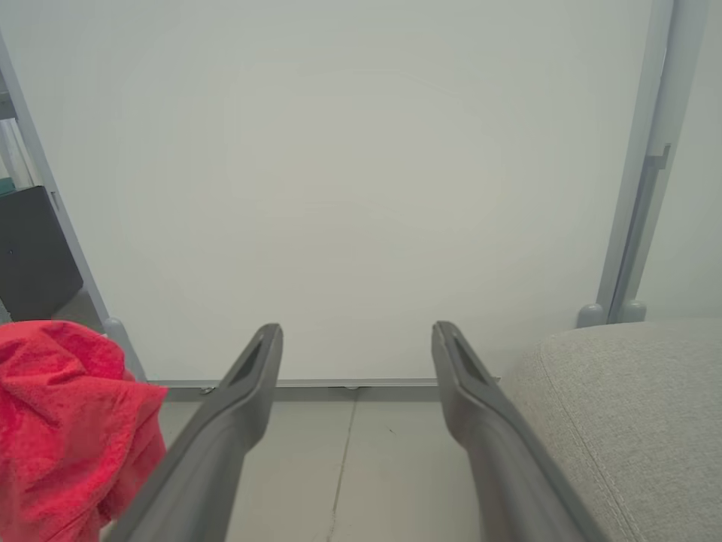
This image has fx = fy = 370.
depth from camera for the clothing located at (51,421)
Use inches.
Around 7.6 inches
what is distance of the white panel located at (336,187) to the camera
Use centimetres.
Around 62.6 centimetres
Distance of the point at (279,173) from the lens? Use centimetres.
Around 62.3 centimetres
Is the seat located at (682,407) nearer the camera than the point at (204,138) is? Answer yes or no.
Yes
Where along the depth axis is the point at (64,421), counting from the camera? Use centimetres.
Around 19.2 centimetres
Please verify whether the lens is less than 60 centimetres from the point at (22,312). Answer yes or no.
No
